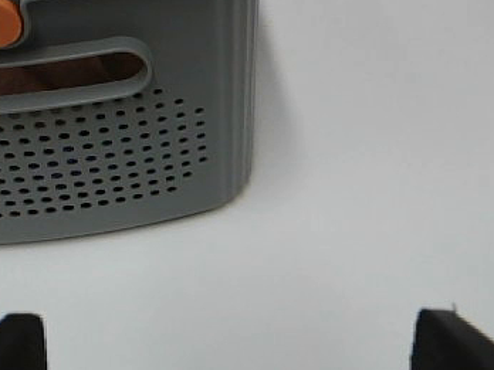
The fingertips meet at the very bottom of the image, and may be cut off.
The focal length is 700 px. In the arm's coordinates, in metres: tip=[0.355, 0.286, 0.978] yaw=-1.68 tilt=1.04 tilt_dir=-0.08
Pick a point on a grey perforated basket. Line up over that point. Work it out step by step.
Grey perforated basket: at (58, 152)
Going straight down, the gripper lands: below the image
Error right in the image ≈ -0.095 m
Error up in the image ≈ 0.195 m
Image right, in the arm's axes = (cos(yaw), sin(yaw)) = (cos(-1.68), sin(-1.68)) = (-0.109, -0.994)
Image up, in the arm's axes = (-sin(yaw), cos(yaw)) = (0.994, -0.109)
Move = error right × image right + error up × image up = -0.095 × (-0.109, -0.994) + 0.195 × (0.994, -0.109) = (0.204, 0.073) m
New position = tip + move = (0.355, 0.286) + (0.204, 0.073) = (0.559, 0.359) m
Length of the move = √(0.204² + 0.073²) = 0.217 m
Lined up before moving (within 0.02 m)? 0.217 ≥ 0.02, so no
